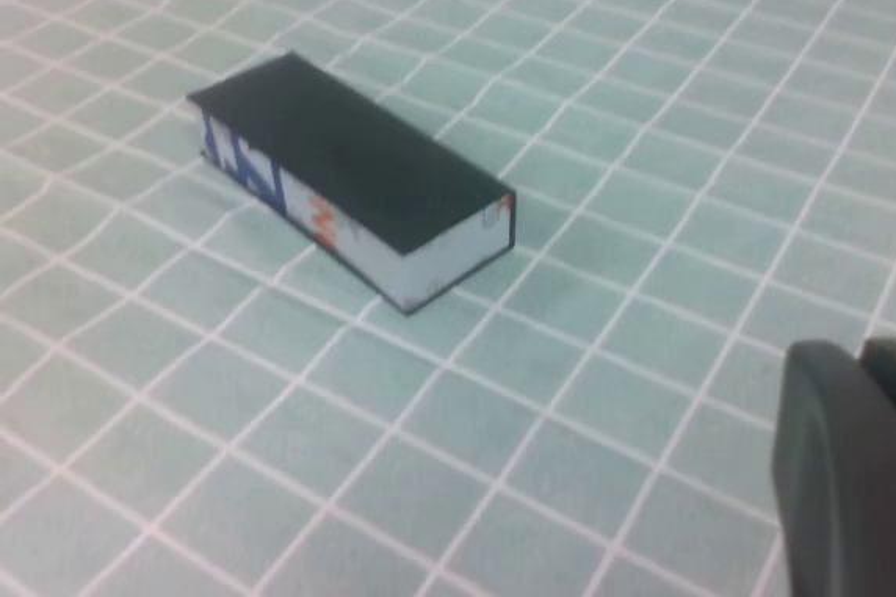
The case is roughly 7.4 cm across.
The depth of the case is 45.0 cm.
